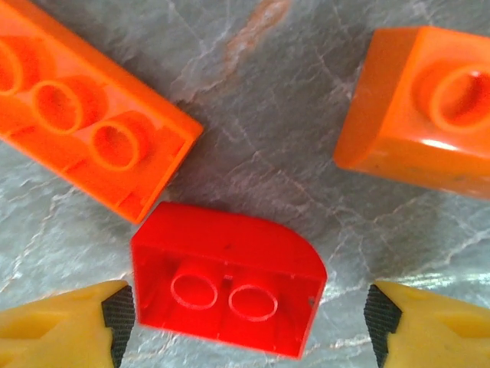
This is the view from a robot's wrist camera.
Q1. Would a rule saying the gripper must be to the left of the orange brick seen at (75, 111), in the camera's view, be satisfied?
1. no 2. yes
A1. 1. no

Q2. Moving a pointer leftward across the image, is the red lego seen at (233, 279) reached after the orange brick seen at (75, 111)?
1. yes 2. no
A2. 2. no

